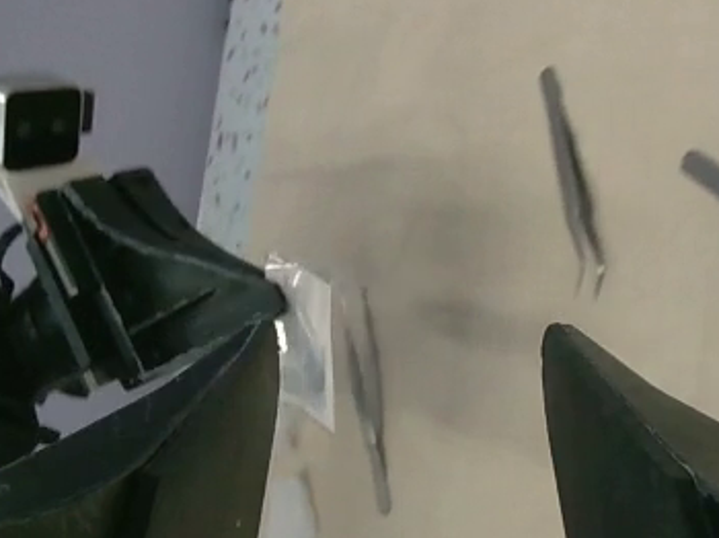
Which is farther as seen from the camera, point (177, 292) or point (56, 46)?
point (56, 46)

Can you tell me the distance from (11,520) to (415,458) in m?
0.397

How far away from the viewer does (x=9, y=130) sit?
1.233 ft

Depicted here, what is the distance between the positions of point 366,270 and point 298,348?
0.577 ft

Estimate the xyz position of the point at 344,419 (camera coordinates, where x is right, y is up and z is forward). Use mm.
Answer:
(-9, -94, 511)

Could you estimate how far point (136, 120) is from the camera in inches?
34.07

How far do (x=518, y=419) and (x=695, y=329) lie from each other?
10.6cm

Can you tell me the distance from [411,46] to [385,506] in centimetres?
27.4

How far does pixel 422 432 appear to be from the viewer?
17.22 inches

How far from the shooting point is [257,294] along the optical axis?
0.346 m

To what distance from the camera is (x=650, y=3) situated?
0.329 meters

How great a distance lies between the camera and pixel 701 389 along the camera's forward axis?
0.288 m

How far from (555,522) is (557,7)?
23.8 cm

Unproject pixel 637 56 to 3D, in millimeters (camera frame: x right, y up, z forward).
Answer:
(118, 90, 333)

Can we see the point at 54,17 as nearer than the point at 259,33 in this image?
No

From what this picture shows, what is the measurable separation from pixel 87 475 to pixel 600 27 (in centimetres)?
33.1

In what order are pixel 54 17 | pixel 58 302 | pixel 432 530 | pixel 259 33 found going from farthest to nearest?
1. pixel 54 17
2. pixel 259 33
3. pixel 432 530
4. pixel 58 302

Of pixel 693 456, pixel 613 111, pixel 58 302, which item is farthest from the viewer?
pixel 58 302

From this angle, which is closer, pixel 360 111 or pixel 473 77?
pixel 473 77

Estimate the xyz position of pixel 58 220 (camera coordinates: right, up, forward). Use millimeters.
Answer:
(-136, 22, 375)

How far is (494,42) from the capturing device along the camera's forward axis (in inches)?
16.60

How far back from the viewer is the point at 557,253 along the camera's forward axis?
1.190ft

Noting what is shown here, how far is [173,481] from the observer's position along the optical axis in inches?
3.42
